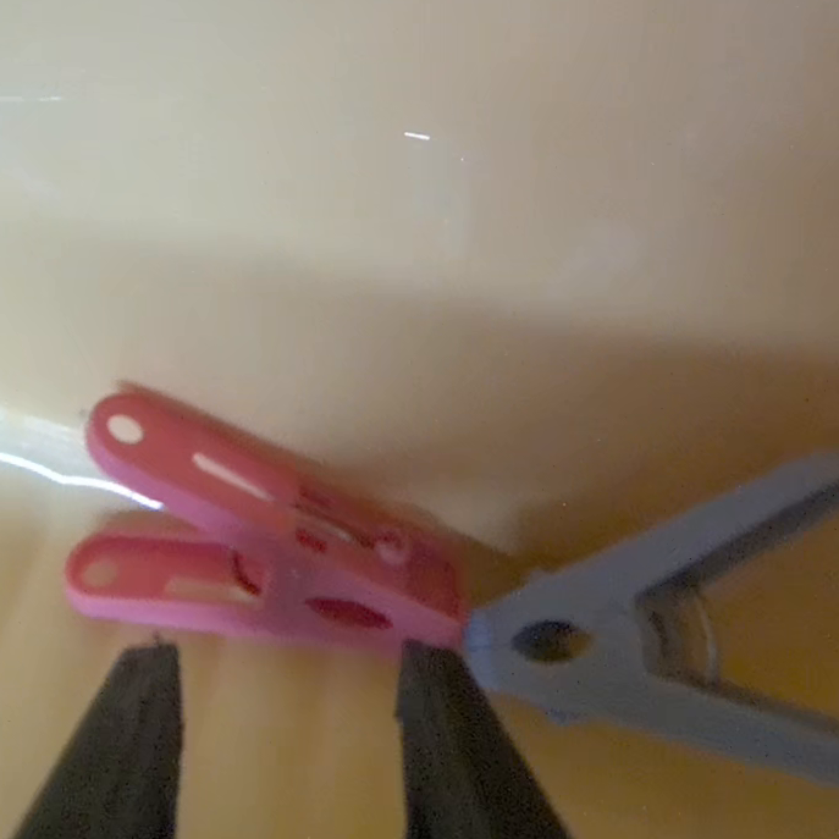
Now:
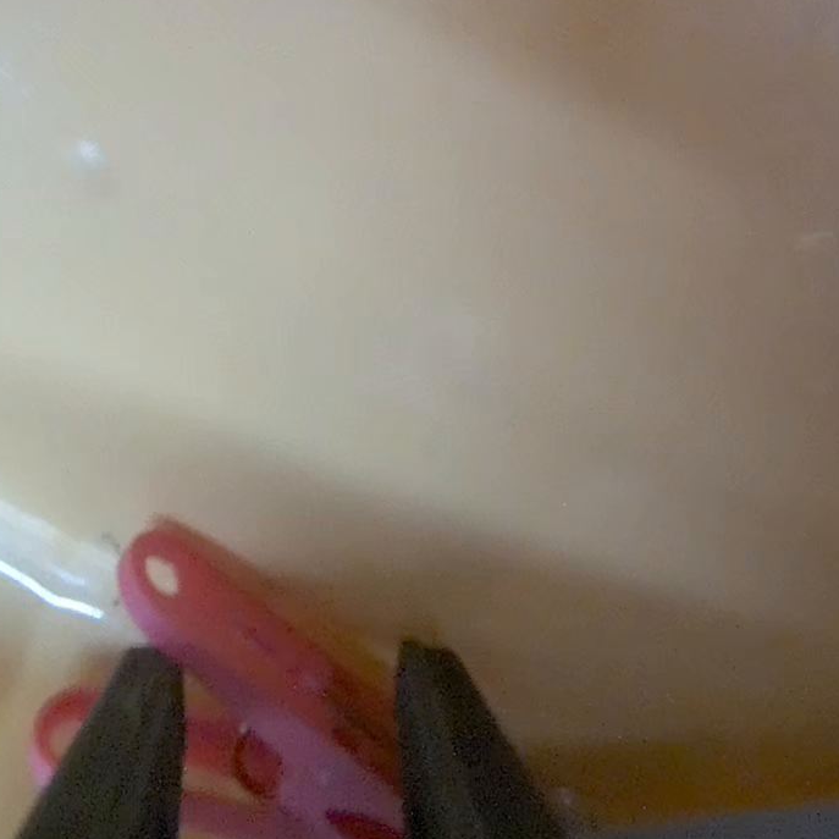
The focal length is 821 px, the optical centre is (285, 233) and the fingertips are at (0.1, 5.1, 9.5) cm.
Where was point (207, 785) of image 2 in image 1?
[212, 593]
